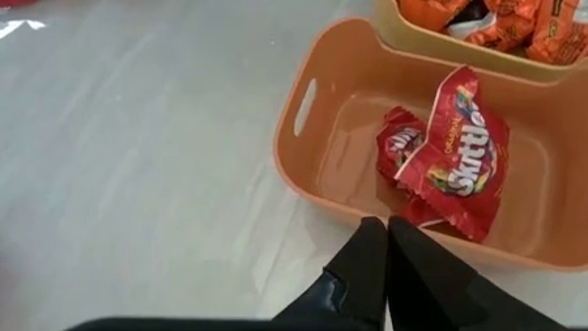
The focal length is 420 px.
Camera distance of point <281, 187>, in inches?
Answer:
Approximately 9.8 in
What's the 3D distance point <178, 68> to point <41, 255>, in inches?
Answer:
Approximately 5.5 in
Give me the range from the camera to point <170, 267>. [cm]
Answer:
Approximately 24.1 cm
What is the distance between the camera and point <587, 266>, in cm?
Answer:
Approximately 15.3 cm
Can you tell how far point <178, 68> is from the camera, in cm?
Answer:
Approximately 29.4 cm
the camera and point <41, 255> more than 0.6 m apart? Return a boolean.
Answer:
False
